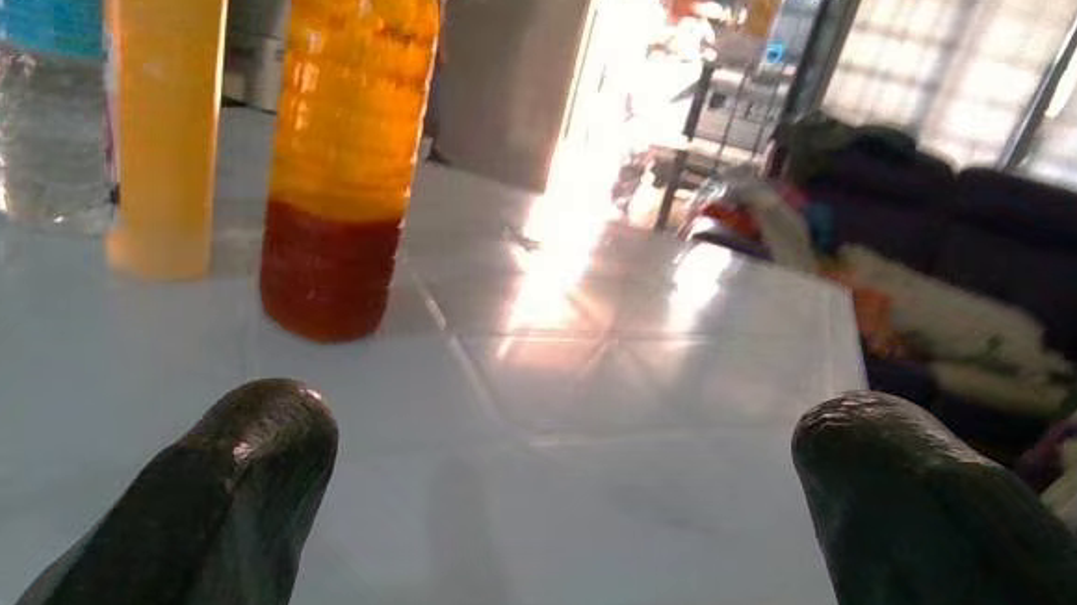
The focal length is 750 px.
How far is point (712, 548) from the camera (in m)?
0.27
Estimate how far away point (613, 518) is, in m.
0.28
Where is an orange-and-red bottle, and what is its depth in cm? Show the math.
Pixel: (348, 140)
Edges: (275, 119), (418, 150)
Apparent span = sqrt((418 - 275)**2 + (150 - 119)**2) = 146 px
Actual span ~ 6.4 cm
Distance from the camera = focal length * actual span / apparent span = 750 * 6.4 / 146 = 32.9 cm
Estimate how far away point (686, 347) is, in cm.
47.6
